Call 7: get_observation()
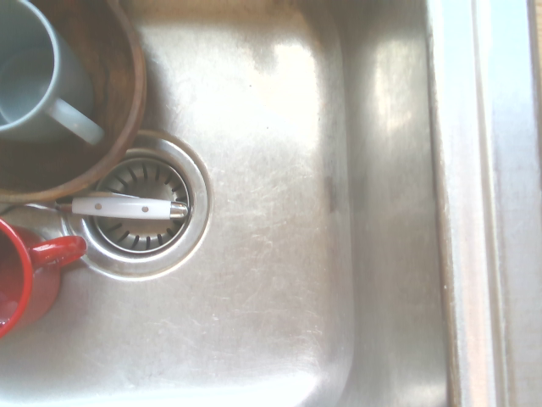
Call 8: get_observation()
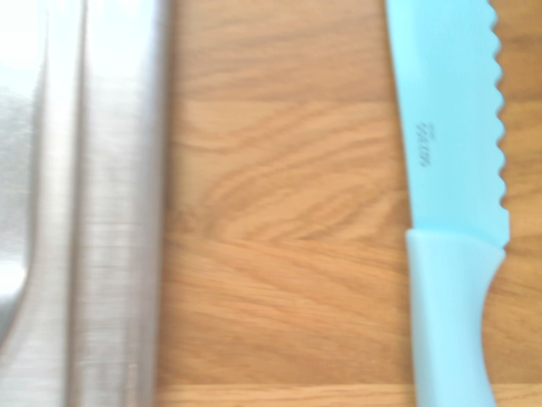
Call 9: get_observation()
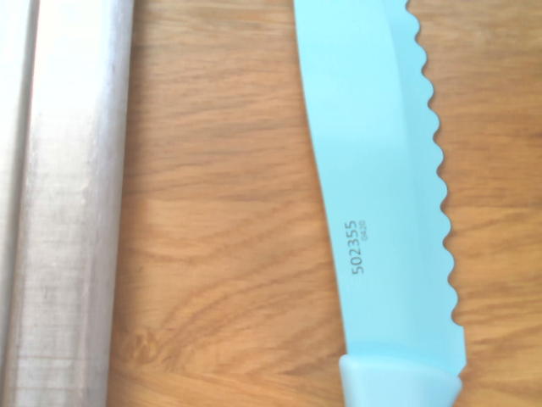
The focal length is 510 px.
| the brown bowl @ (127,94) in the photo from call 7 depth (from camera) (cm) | 37.7 |
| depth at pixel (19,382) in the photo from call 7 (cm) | 39.0 |
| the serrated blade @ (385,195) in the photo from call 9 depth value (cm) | 15.2 |
